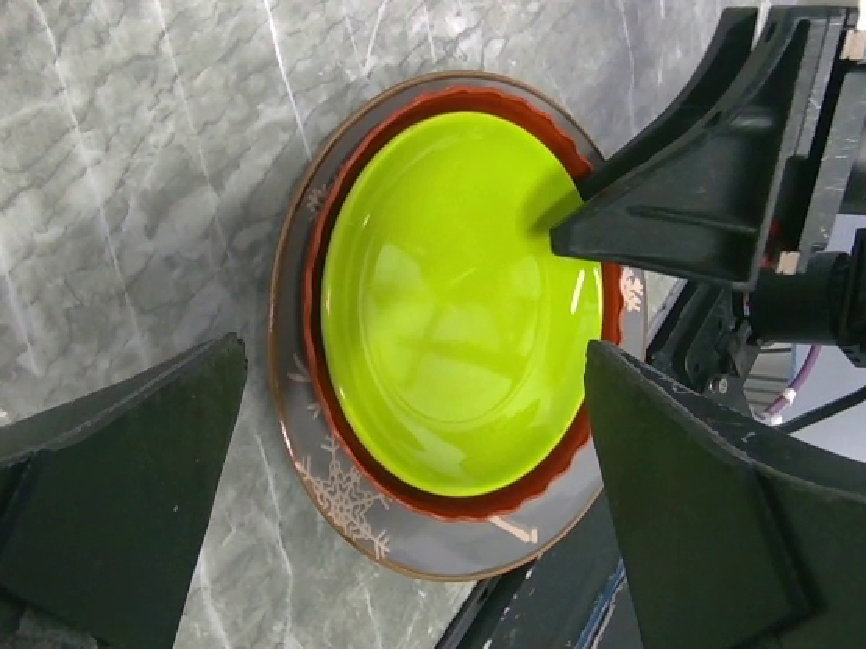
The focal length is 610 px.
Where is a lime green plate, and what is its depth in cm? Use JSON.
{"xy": [459, 325], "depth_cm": 25.2}
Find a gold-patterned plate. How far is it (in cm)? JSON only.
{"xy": [414, 543], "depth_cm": 23.2}
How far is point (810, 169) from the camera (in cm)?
22.1
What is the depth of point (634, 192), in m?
0.240
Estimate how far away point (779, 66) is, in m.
0.207
